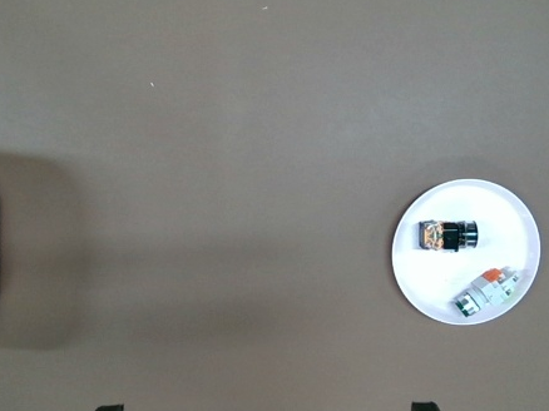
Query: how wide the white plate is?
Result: roughly 18.5 cm
